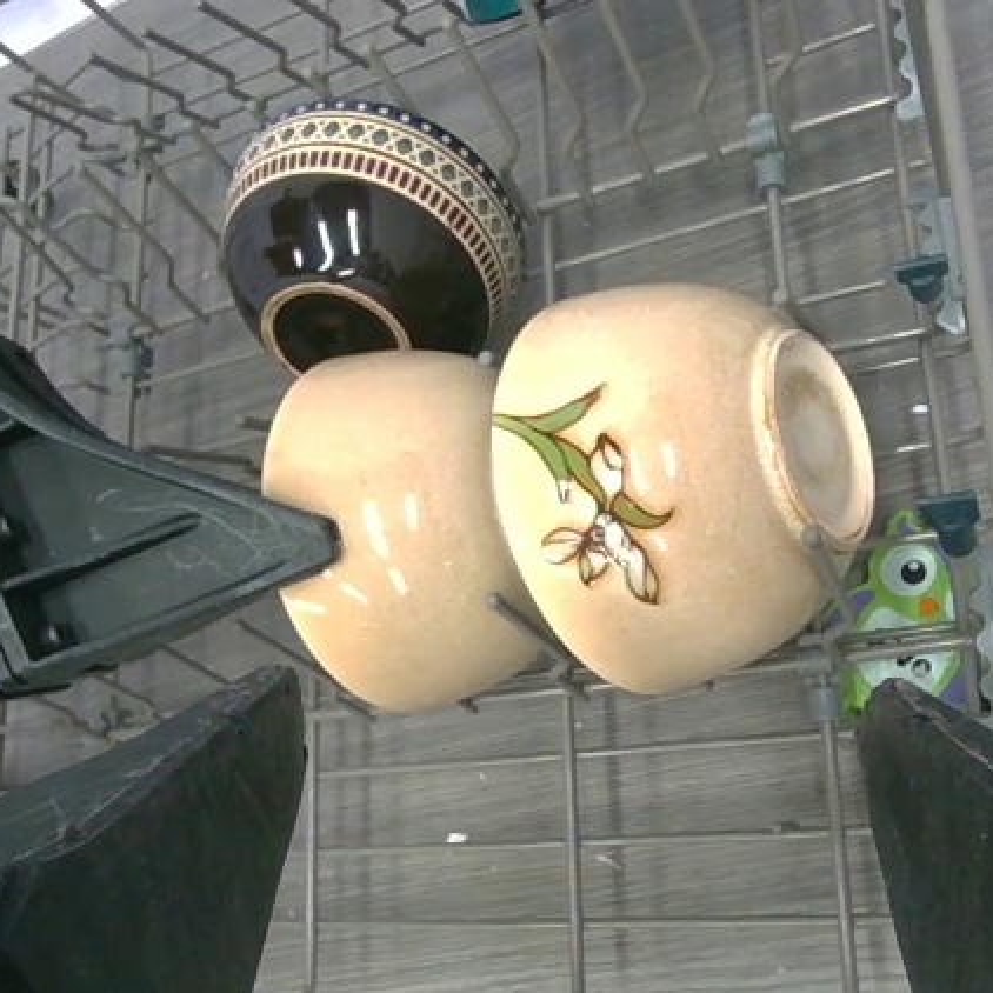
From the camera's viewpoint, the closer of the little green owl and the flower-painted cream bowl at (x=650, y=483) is the flower-painted cream bowl.
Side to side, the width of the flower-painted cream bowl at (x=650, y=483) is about 100 millimeters.
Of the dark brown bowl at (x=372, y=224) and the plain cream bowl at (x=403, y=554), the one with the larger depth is the dark brown bowl.
